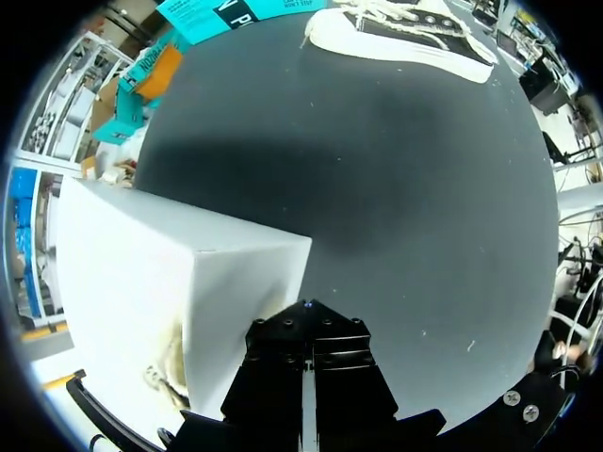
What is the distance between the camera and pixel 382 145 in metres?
0.163

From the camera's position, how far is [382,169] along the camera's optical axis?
0.163 metres

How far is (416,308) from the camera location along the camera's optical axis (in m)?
0.155

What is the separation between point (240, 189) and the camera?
0.184 meters

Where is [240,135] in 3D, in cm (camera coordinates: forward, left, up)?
(18.6, 7.5, 10.6)

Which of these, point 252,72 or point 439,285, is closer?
point 439,285

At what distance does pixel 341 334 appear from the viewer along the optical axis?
0.083 m

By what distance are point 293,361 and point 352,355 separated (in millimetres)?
25

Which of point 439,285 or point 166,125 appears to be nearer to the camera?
point 439,285

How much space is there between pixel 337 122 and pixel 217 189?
13.9cm

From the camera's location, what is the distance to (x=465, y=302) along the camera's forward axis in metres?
0.146

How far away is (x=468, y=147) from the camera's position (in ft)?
0.481

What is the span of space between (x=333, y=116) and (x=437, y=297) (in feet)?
0.658

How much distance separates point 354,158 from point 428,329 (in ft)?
0.580

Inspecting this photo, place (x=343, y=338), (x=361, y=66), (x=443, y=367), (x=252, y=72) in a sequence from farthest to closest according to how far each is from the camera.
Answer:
(x=252, y=72)
(x=361, y=66)
(x=443, y=367)
(x=343, y=338)

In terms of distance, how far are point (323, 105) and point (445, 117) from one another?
13.4cm

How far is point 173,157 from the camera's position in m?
0.202

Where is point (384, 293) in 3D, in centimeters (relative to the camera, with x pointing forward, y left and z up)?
(16.1, -6.5, -5.2)

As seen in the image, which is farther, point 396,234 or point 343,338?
point 396,234

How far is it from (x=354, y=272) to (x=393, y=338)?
0.078 meters

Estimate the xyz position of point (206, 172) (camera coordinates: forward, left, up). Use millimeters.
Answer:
(192, 114, 67)

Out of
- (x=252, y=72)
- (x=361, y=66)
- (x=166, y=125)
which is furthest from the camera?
(x=166, y=125)

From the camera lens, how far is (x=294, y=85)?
178 millimetres
